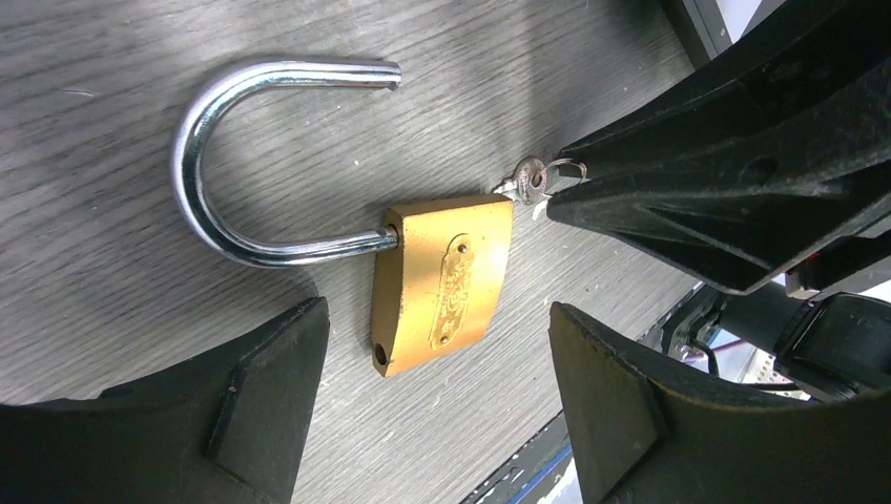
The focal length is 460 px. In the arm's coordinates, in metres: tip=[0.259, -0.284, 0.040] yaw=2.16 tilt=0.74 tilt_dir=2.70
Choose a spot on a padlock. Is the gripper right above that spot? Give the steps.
Padlock: pixel (440, 240)
Going straight down, the gripper lands at: (418, 295)
Offset right in the picture ≈ 0.009 m
Offset up in the picture ≈ 0.018 m
Picture right, in the arm's axes = (cos(yaw), sin(yaw)) = (cos(2.16), sin(2.16)) = (-0.556, 0.831)
Picture up, in the arm's axes = (-sin(yaw), cos(yaw)) = (-0.831, -0.556)
Move = offset right · picture right + offset up · picture up = 0.009 · (-0.556, 0.831) + 0.018 · (-0.831, -0.556) = (-0.020, -0.003) m
Target = tip + move = (0.259, -0.284) + (-0.020, -0.003) = (0.239, -0.287) m
Distance to move = √((-0.020)² + (-0.003)²) = 0.02022 m
Lined up (within 0.02 m)? 0.02022 ≥ 0.02, so no
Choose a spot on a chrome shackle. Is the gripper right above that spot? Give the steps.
Chrome shackle: pixel (267, 74)
Going straight down, the gripper lands at: (418, 295)
Offset right in the picture ≈ -0.035 m
Offset up in the picture ≈ 0.074 m
Picture right, in the arm's axes = (cos(yaw), sin(yaw)) = (cos(2.16), sin(2.16)) = (-0.556, 0.831)
Picture up, in the arm's axes = (-sin(yaw), cos(yaw)) = (-0.831, -0.556)
Move = offset right · picture right + offset up · picture up = -0.035 · (-0.556, 0.831) + 0.074 · (-0.831, -0.556) = (-0.042, -0.070) m
Target = tip + move = (0.259, -0.284) + (-0.042, -0.070) = (0.217, -0.354) m
Distance to move = √((-0.042)² + (-0.070)²) = 0.082 m
Lined up (within 0.02 m)? 0.082 ≥ 0.02, so no
